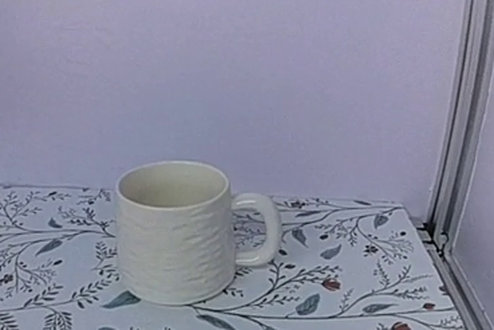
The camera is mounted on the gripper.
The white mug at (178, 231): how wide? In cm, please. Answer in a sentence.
Measured across, the white mug at (178, 231) comes to 12.9 centimetres.
